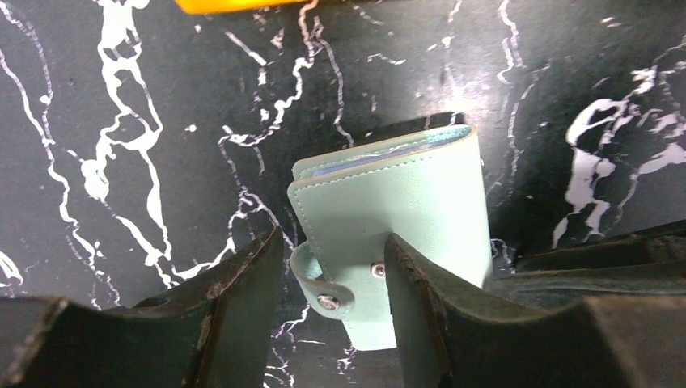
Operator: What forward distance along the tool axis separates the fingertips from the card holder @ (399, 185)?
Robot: 9 millimeters
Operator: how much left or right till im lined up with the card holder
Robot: 27 millimeters to the right
